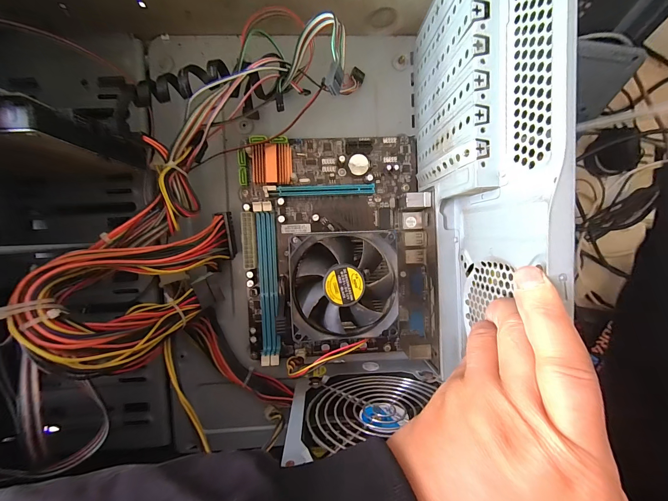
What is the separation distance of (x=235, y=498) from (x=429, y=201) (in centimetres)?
22.8

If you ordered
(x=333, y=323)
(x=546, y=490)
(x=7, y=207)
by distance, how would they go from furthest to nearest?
(x=7, y=207), (x=333, y=323), (x=546, y=490)

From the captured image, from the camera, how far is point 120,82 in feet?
0.853

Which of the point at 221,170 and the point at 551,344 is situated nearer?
the point at 551,344

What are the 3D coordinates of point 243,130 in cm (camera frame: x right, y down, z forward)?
(-8.7, -11.5, 28.1)

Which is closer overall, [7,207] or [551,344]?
[551,344]

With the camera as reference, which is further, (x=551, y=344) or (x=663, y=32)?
(x=663, y=32)

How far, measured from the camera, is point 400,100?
0.288 meters

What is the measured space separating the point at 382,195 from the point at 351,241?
0.077 meters

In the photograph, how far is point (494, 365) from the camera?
0.138m

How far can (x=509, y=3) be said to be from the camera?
0.541 ft

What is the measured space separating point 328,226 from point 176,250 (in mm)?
131

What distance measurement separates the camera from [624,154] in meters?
0.432

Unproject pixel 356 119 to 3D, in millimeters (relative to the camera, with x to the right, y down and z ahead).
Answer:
(22, -129, 288)

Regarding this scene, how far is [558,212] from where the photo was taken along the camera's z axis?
12.9cm

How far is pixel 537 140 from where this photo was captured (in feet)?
0.496

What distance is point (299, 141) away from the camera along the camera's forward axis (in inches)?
10.86

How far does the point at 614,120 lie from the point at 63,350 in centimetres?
71.3

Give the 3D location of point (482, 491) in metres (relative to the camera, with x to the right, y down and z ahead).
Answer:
(0.055, 0.090, 0.110)

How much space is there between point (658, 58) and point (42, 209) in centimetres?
85.9

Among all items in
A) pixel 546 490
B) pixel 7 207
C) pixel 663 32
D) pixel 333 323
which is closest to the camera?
pixel 546 490

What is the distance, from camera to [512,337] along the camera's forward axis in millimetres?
135

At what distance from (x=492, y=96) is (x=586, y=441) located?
17.5 cm
